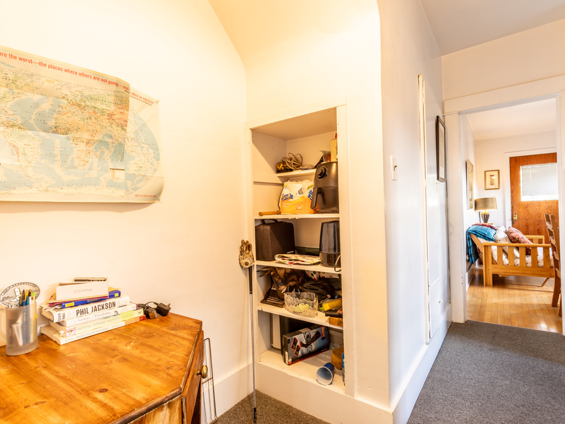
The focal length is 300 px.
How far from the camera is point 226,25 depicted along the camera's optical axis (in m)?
1.82

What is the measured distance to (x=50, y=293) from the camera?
1.13 meters

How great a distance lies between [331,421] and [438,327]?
1348 millimetres

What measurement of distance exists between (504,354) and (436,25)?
2792 millimetres

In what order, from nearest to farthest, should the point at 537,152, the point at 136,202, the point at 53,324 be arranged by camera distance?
the point at 53,324 < the point at 136,202 < the point at 537,152

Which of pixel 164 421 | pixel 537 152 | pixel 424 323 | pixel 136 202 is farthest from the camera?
pixel 537 152

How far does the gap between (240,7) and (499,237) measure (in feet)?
16.2

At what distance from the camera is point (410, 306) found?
1851 mm

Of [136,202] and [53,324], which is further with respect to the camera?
[136,202]

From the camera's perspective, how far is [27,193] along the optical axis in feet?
3.49

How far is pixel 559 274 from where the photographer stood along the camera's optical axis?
3138mm

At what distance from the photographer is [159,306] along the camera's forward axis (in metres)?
1.28

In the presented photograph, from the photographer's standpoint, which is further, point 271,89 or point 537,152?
point 537,152

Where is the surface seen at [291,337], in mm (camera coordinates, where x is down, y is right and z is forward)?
(805, 58, 1916)

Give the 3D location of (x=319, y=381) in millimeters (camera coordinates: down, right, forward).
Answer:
(974, 213, 1717)

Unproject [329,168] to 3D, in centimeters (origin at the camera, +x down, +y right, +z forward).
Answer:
(-25, 27, 170)

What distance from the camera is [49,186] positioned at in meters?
1.12

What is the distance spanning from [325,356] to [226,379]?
2.17ft

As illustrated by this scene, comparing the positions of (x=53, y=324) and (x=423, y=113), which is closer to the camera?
(x=53, y=324)

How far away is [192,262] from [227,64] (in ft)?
4.09

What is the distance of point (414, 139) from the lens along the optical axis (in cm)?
204

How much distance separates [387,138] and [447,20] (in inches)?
69.8

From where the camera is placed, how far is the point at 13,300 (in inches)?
39.1
